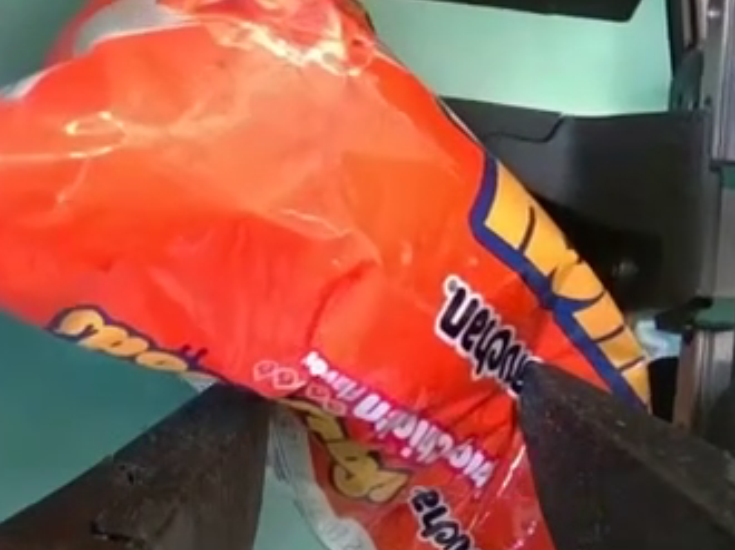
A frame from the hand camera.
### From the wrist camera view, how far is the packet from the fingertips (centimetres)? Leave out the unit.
4.7

